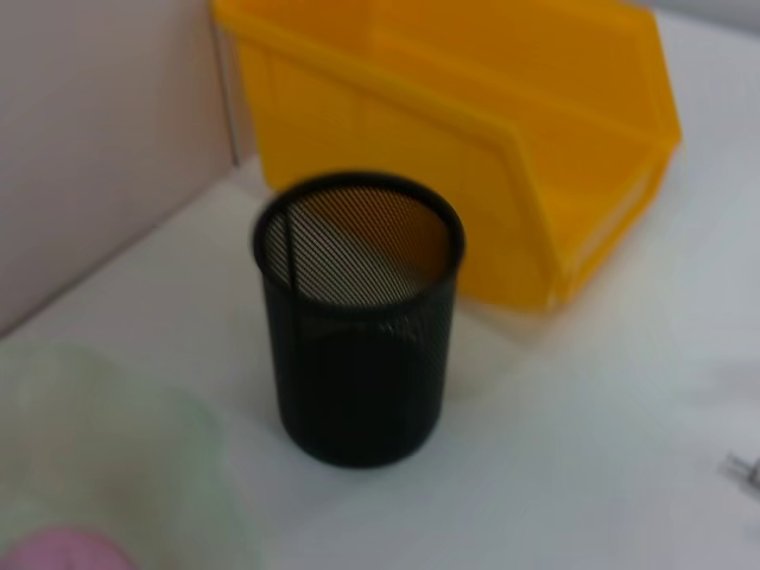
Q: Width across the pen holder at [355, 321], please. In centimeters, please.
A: 7.2 centimeters
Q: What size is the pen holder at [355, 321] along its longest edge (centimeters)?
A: 12.8 centimeters
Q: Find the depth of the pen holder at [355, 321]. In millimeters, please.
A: 252 millimeters
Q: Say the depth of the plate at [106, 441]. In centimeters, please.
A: 29.5 centimeters
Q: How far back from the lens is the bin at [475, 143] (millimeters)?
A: 317 millimeters
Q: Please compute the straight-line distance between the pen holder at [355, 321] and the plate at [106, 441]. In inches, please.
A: 4.8 inches
